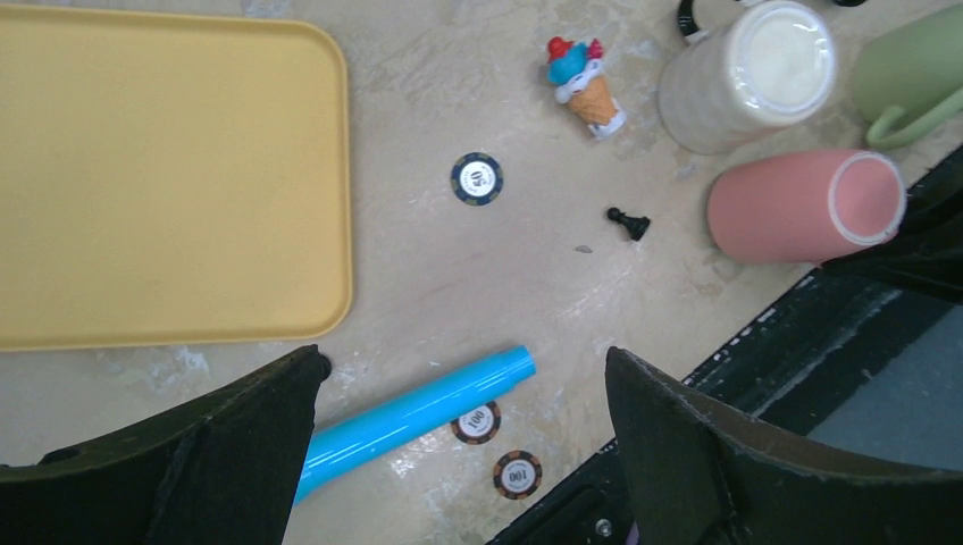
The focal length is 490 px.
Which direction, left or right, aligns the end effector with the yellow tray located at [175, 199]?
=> left
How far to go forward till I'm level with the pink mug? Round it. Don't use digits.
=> fifteen centimetres
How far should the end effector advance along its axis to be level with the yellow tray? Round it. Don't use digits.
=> eighteen centimetres
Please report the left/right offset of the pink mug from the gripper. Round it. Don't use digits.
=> right: twenty-one centimetres
